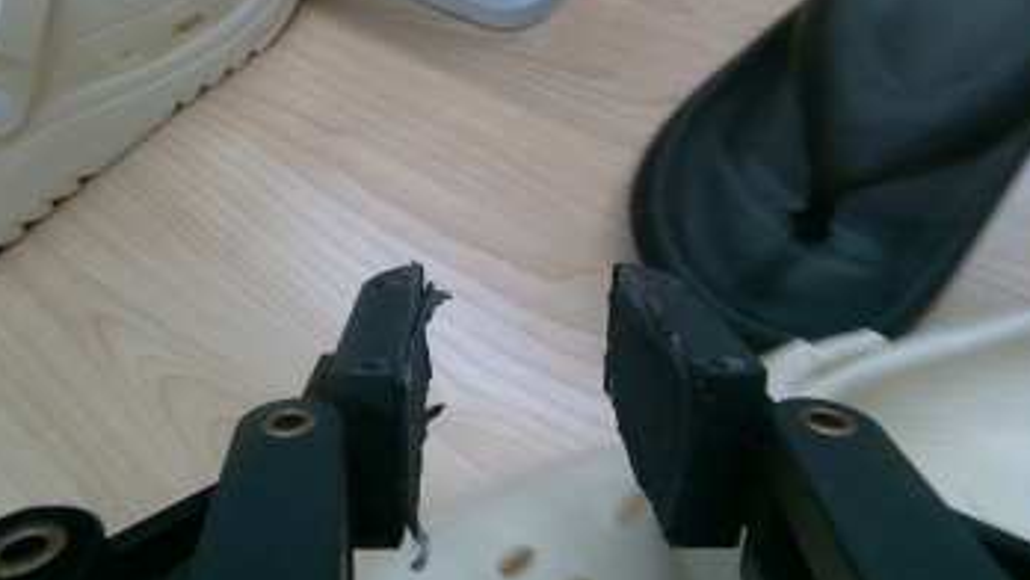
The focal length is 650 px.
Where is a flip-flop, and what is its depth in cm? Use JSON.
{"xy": [836, 158], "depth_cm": 19.9}
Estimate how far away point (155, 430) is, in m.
0.23
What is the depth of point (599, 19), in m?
0.32
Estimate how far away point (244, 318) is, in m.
0.25
